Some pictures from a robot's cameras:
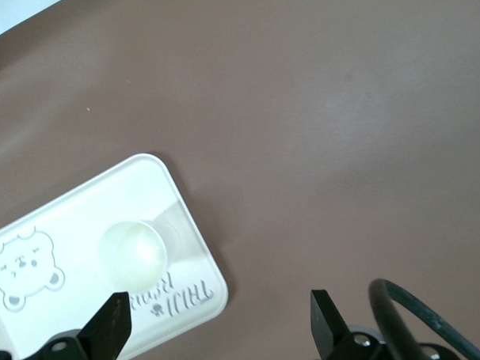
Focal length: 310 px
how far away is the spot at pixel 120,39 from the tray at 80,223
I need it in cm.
roughly 24.2 centimetres
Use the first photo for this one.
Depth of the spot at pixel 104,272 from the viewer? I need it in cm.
roughly 36.9 centimetres
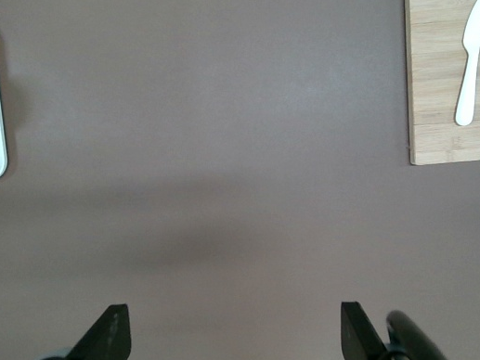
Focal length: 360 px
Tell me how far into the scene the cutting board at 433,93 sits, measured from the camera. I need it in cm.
roughly 46.6 centimetres
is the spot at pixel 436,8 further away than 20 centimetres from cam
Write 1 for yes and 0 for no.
1
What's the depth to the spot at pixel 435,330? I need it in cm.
roughly 52.7 centimetres
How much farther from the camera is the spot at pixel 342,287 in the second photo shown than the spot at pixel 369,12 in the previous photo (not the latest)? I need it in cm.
14.9 centimetres
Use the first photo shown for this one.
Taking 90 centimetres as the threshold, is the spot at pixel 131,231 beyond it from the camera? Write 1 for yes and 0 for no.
0
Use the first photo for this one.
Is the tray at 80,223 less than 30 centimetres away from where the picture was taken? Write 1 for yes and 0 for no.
0
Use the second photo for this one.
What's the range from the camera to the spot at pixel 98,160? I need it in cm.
roughly 51.4 centimetres
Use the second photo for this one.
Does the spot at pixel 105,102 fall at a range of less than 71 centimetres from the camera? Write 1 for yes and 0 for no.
1
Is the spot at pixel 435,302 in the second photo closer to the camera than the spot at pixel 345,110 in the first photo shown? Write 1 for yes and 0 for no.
0
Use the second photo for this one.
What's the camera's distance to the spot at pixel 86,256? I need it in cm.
roughly 53.5 centimetres
